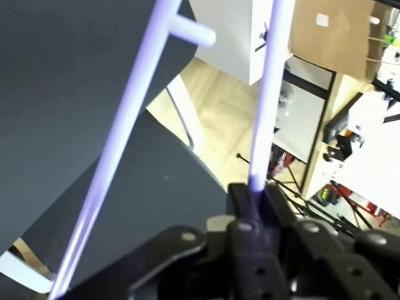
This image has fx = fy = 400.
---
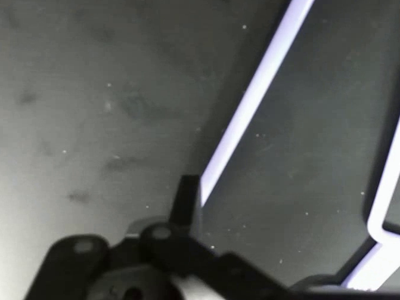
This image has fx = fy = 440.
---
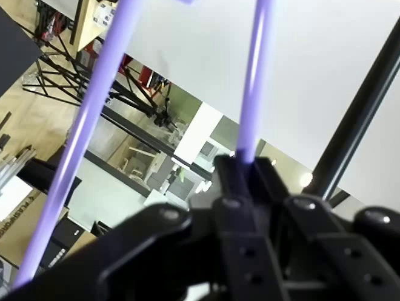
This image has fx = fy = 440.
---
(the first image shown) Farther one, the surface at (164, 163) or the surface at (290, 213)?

the surface at (164, 163)

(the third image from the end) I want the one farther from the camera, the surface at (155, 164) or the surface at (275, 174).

the surface at (275, 174)

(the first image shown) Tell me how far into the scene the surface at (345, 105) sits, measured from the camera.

170.1 cm

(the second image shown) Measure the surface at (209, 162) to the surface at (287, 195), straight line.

4.3 cm

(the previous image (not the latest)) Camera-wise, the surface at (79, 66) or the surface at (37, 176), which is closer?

the surface at (79, 66)

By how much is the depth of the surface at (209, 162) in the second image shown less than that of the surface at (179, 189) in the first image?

82.3 cm

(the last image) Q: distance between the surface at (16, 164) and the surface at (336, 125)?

283.6 cm

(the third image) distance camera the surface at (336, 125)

231.2 cm

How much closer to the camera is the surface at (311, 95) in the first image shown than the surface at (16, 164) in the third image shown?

153.4 cm

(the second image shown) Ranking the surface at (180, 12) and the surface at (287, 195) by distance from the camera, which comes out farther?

the surface at (287, 195)

